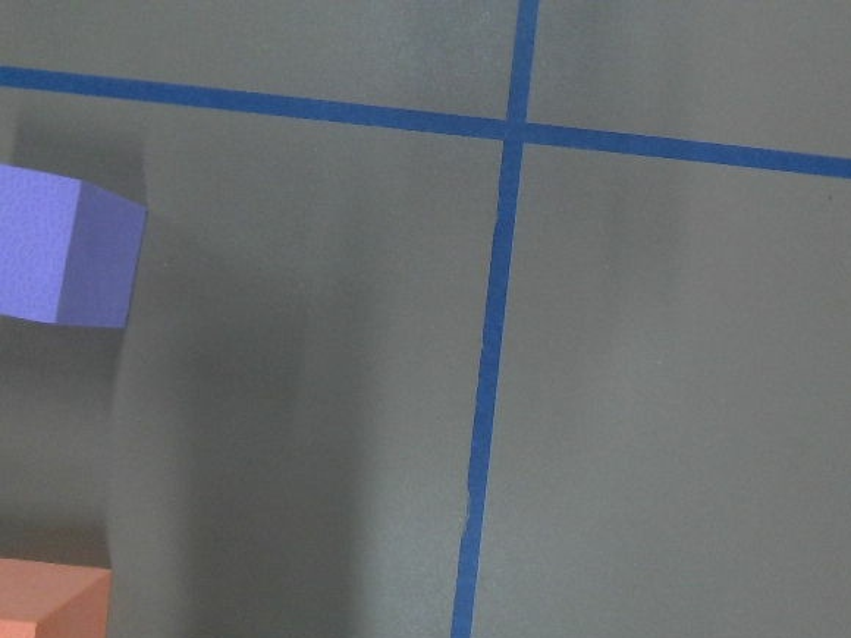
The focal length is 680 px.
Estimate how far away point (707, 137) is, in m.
0.346
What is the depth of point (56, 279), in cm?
27.7
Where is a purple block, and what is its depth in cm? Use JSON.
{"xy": [69, 233], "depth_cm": 27.8}
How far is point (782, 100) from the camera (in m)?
0.347
